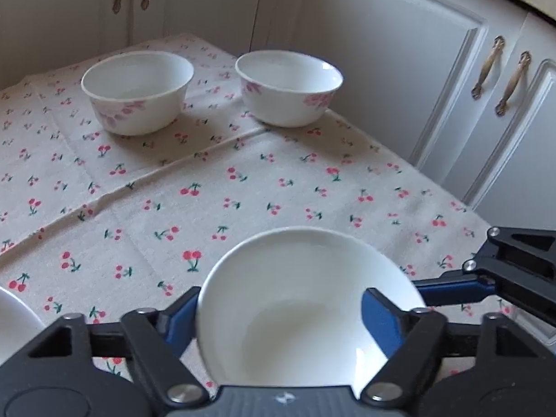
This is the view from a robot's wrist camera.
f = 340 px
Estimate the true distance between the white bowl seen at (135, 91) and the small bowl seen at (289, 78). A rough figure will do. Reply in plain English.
Looks like 18 cm.
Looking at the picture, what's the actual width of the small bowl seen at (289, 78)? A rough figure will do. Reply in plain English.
9 cm, roughly.
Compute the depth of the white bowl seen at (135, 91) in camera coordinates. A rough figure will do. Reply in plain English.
It's roughly 32 cm from the lens.
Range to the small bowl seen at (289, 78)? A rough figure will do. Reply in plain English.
Estimated at 37 cm.
